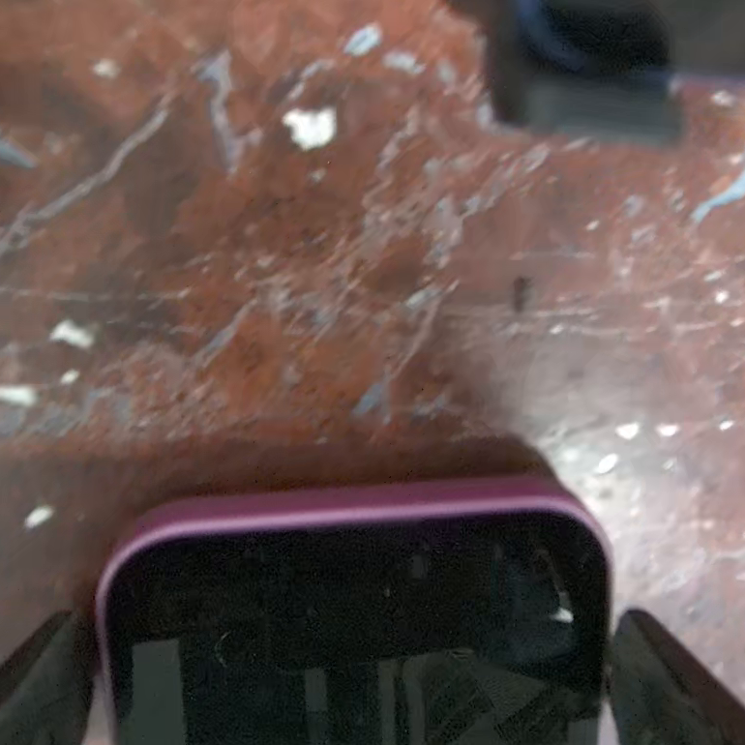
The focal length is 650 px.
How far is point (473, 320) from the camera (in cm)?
9.5
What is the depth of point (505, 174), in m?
0.092
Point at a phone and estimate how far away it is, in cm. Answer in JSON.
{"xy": [354, 642], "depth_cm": 8.9}
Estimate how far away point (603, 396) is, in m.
0.099
